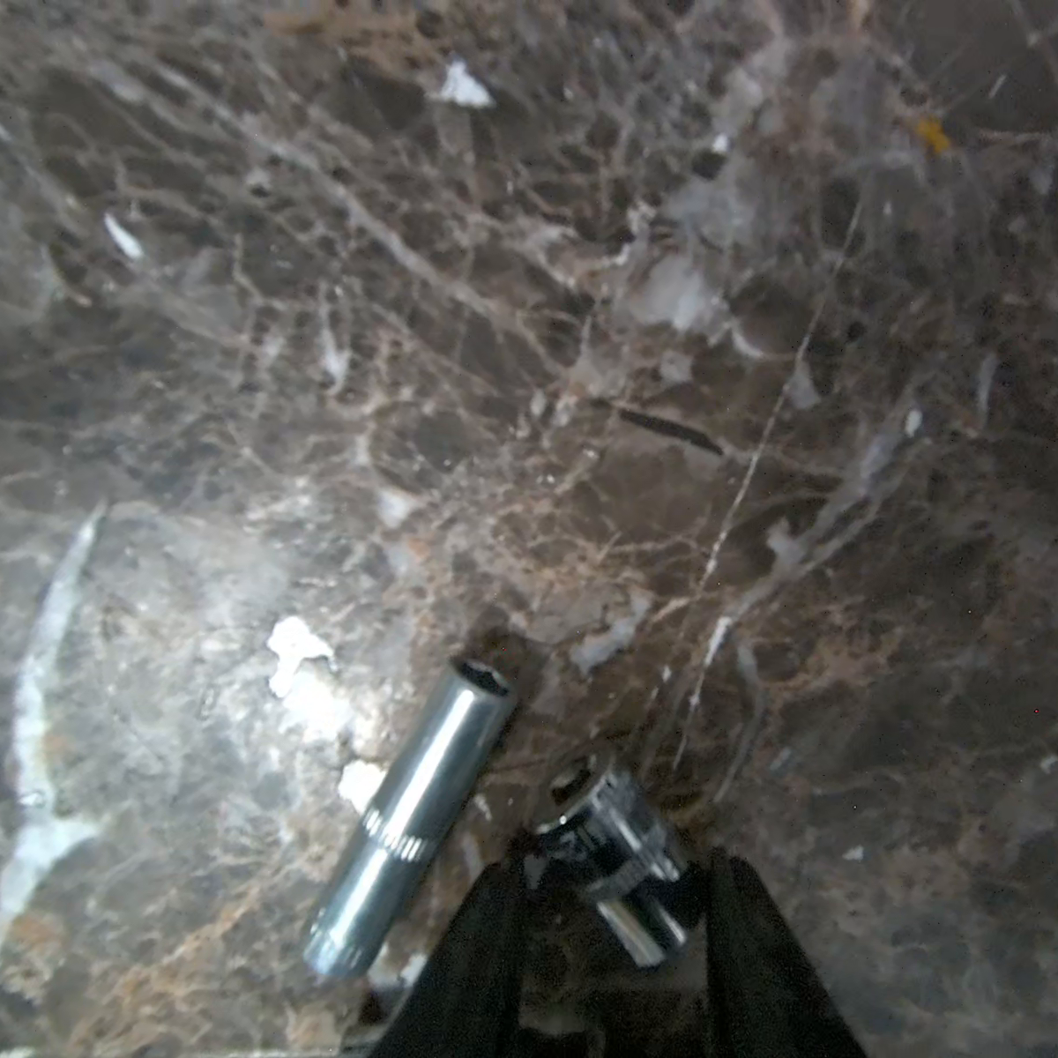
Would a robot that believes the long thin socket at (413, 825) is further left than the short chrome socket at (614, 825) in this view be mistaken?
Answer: no
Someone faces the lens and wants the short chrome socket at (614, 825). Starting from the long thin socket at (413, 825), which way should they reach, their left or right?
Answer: left
